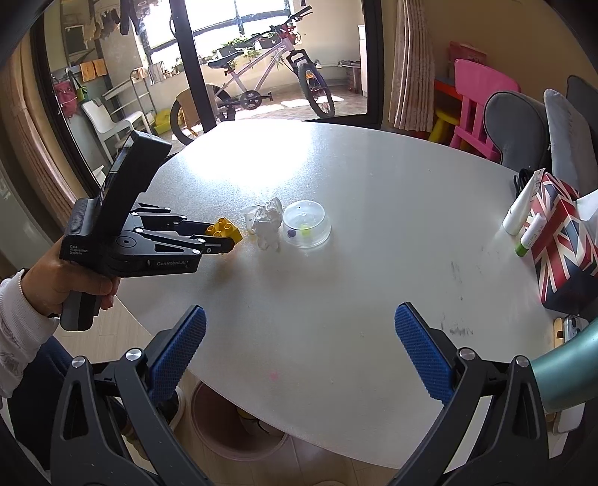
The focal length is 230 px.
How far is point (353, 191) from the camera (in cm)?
31.6
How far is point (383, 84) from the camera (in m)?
1.15
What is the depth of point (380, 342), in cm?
18.0
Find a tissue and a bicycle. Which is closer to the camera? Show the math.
Tissue: at (264, 218), depth ≈ 25.1 cm
Bicycle: at (312, 83), depth ≈ 134.7 cm
Depths: 25.1 < 134.7
Closer to the camera: tissue
